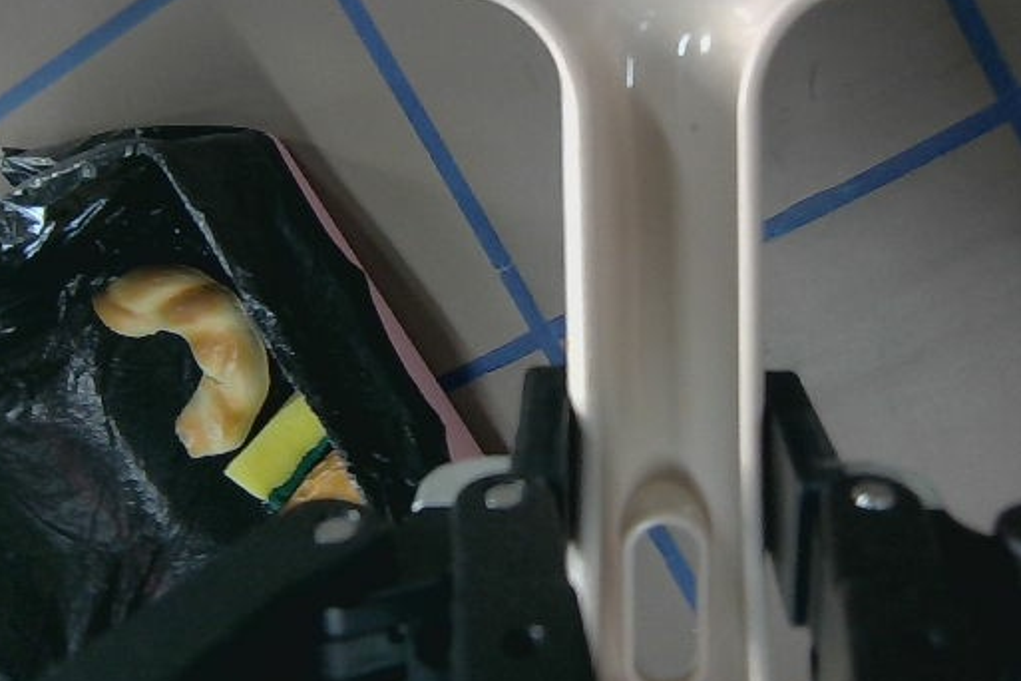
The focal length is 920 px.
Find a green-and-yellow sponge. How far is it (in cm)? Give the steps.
Position in the image: (279, 453)
Opposite edges: (261, 433), (307, 474)
Size in pixels = sqrt((307 - 261)^2 + (474 - 433)^2) = 62 px
Actual size: about 3.0 cm
Depth = focal length * actual size / size in pixels = 920 * 3.0 / 62 = 44.5 cm
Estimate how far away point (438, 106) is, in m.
0.432
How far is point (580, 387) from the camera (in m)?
0.149
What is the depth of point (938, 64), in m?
0.389
